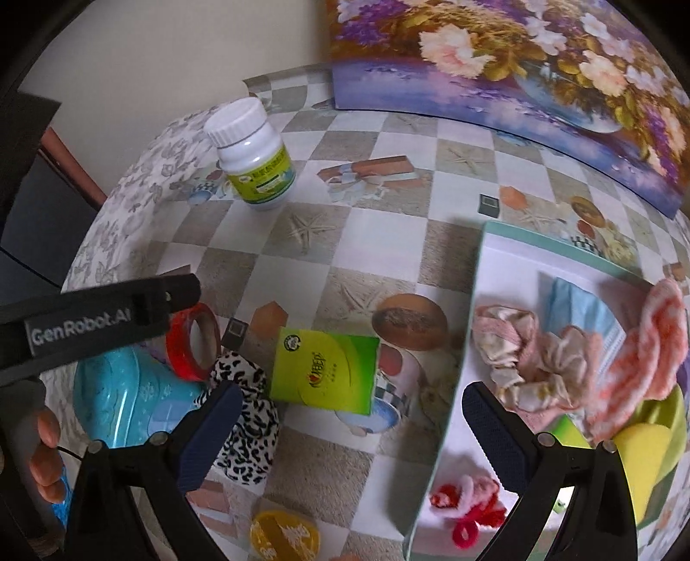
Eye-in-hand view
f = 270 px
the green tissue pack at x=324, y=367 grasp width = 6.2 cm
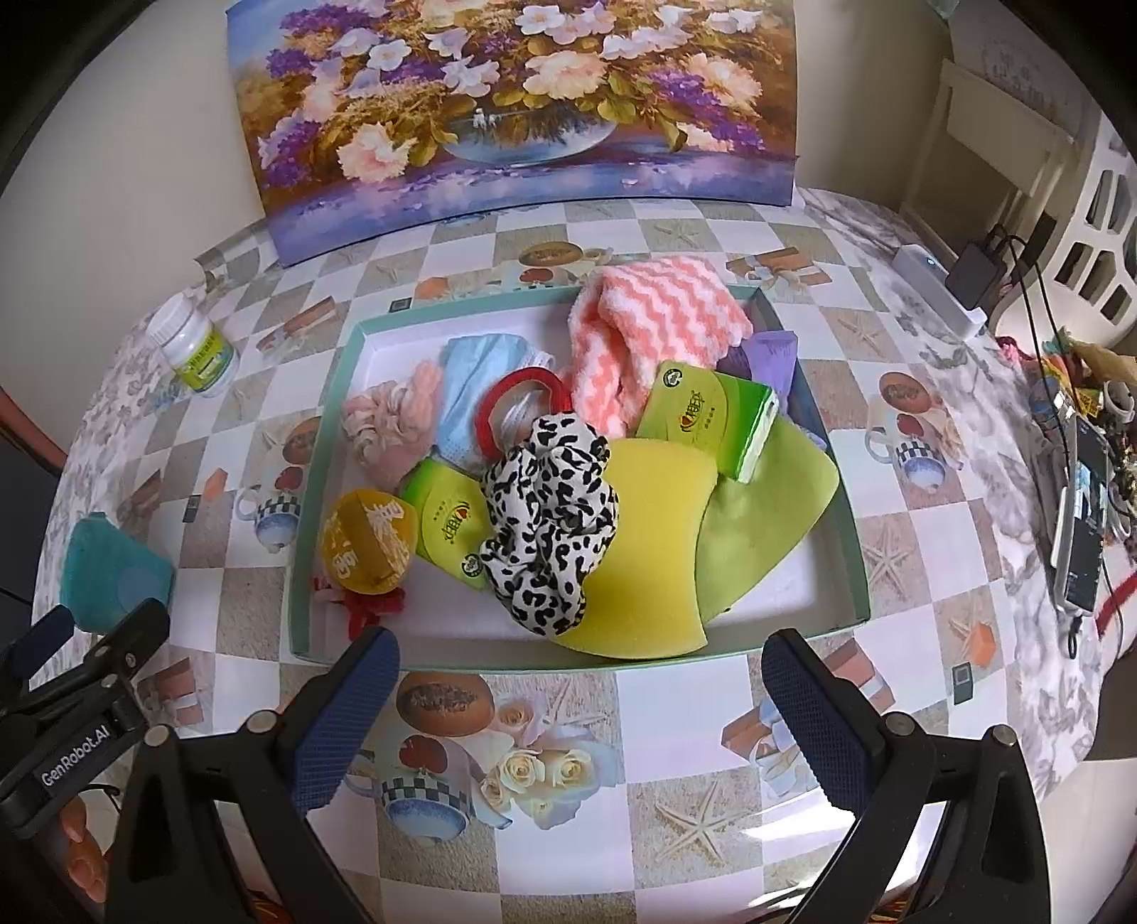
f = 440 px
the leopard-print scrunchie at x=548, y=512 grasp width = 5.4 cm
